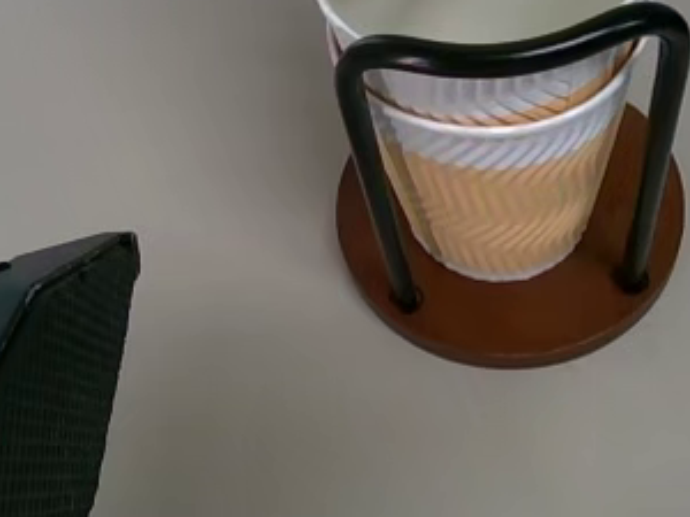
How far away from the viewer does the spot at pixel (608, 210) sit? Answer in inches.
The camera is 10.2 inches from the spot at pixel (608, 210).
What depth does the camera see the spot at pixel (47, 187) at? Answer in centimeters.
Estimated at 31.2 centimeters.
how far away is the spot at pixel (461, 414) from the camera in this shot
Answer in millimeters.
Maybe 251 millimeters.
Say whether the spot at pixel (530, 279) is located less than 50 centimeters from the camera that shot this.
Yes
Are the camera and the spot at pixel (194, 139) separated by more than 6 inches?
Yes
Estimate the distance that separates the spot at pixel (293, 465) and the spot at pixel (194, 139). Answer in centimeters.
My estimate is 12.0 centimeters.
